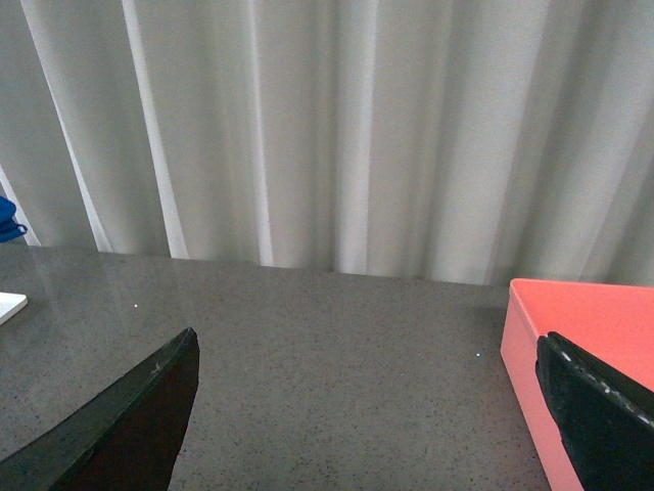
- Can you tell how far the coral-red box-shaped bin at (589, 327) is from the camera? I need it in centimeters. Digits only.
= 51.0
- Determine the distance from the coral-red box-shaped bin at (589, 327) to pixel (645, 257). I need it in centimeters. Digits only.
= 20.5
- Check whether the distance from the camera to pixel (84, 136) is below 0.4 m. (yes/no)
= no
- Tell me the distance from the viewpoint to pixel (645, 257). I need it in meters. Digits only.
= 0.614
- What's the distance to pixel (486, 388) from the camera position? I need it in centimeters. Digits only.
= 46.5
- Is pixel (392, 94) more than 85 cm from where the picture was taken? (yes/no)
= no
